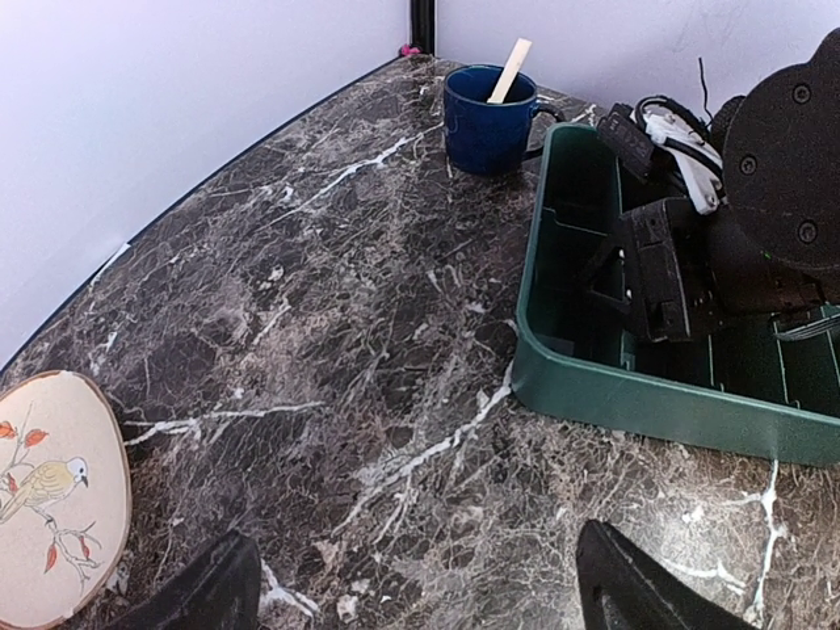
Query: Does shifting the gripper rightward move it toward the blue cup near column 488, row 134? Write 1 for yes and 0 for no.
Result: 1
Query: Would reaching the round wooden coaster near column 66, row 484 require the gripper fingertips to move farther than 60 cm in a straight line? Write 1 for yes and 0 for no.
Result: 0
Query: Gripper should avoid the blue cup near column 488, row 134. Up or down in the image?
Result: down
Query: is the round wooden coaster near column 66, row 484 farther from the camera than the blue cup near column 488, row 134 or closer? one word please
Result: closer
